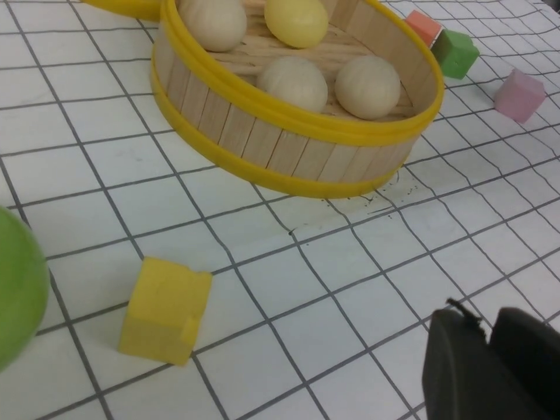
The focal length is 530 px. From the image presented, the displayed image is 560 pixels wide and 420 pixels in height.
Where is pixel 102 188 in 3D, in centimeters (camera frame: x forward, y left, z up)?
(31.7, 10.6, 1.3)

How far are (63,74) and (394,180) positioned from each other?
0.261 m

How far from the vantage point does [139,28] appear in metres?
0.441

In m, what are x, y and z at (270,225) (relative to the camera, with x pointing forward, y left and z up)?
(0.347, 0.006, -0.010)

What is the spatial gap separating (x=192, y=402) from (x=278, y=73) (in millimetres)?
223

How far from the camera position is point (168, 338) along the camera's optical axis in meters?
0.243

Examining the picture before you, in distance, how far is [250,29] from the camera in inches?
18.23

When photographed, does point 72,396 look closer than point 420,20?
Yes

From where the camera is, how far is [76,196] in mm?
305

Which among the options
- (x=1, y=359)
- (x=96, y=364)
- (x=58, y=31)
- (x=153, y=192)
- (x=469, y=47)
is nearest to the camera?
(x=1, y=359)

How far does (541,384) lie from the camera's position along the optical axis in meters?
0.093

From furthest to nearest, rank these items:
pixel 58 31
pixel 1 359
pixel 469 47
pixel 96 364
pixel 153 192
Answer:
pixel 469 47, pixel 58 31, pixel 153 192, pixel 96 364, pixel 1 359

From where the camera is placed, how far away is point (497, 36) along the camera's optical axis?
72.0cm

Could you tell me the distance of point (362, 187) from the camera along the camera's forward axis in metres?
0.389

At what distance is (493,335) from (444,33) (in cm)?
50.9

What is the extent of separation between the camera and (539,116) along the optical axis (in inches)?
23.56

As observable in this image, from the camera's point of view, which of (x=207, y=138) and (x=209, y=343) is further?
(x=207, y=138)

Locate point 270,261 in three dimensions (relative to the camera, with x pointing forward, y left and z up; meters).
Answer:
(0.326, 0.006, -0.032)

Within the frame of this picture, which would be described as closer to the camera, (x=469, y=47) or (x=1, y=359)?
(x=1, y=359)

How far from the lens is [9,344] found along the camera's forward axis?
0.654 ft

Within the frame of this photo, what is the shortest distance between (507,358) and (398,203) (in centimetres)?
31.9

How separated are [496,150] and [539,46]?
12.85 inches

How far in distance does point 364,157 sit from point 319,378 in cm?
15.0
